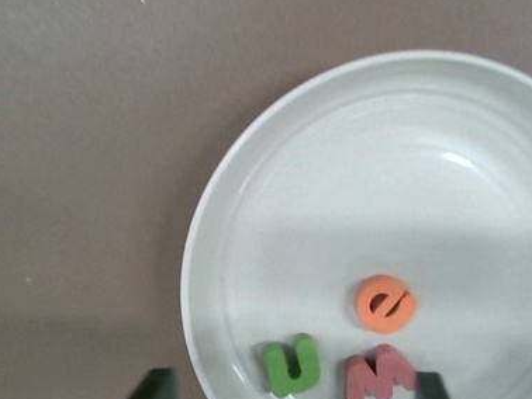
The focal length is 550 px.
- To aim at the beige plate at pixel (442, 197), where should the TCP go, across and up or down, in mm? Answer in JSON. Positive means right and up.
- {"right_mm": 60, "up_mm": 50}
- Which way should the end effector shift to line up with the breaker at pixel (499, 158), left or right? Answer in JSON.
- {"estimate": null}
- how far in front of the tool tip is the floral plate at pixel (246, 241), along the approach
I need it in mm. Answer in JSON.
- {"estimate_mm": null}
